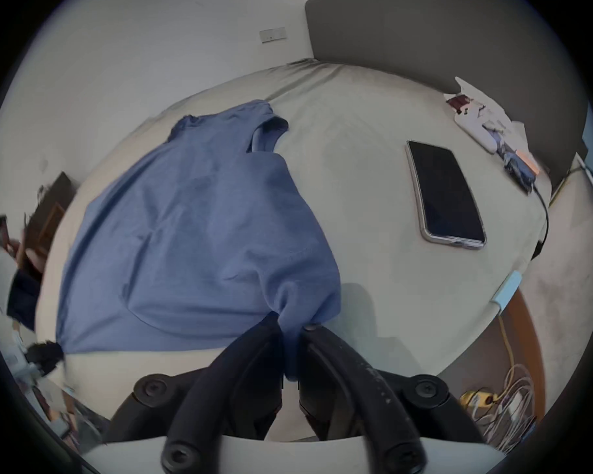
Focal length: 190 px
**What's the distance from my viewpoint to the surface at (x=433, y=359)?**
8.8 cm

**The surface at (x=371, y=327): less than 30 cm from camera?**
Yes

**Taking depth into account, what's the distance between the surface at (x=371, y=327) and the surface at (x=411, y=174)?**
16.8 cm

